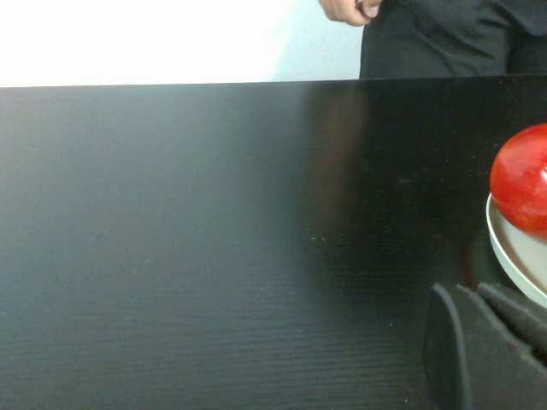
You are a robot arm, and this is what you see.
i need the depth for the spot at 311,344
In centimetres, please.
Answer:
About 29.4 cm.
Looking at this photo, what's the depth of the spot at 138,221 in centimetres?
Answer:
I'd estimate 39.5 cm.
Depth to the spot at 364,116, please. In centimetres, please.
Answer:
It's 46.7 cm away.
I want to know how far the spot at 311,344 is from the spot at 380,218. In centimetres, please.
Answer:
Somewhere around 11.4 cm.
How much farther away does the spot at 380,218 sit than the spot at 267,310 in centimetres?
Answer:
Approximately 4.9 cm.
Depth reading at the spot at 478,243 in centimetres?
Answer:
That's 33.5 cm.
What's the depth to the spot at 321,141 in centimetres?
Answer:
Looks like 44.6 cm.
